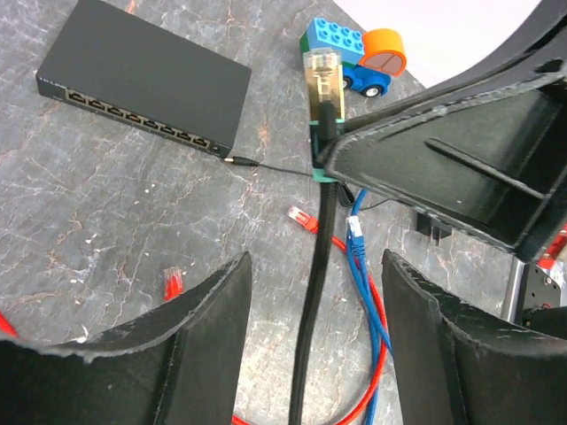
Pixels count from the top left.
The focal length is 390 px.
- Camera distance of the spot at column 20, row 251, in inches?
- I'd say 11.4 in.
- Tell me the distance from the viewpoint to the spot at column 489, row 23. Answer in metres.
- Estimated at 0.499 m.
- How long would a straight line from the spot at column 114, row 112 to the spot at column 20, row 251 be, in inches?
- My estimate is 5.2 in.
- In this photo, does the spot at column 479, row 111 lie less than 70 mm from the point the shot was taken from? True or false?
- false
